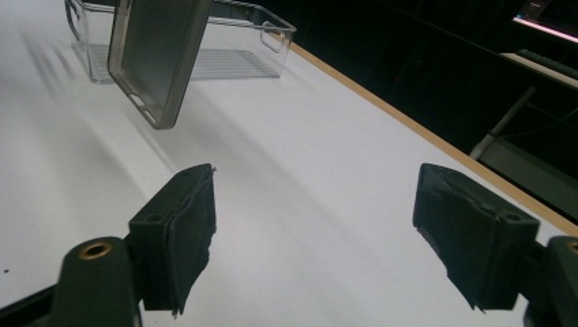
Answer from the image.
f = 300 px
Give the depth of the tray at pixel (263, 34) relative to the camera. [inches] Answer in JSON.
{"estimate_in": 17.0}
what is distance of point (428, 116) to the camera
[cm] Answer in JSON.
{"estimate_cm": 196.7}
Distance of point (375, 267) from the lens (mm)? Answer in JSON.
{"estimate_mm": 221}
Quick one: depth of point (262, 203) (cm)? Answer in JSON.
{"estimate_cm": 23.9}
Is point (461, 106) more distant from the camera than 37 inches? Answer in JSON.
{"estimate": true}
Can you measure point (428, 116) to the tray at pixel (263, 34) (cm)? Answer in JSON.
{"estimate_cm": 182.1}
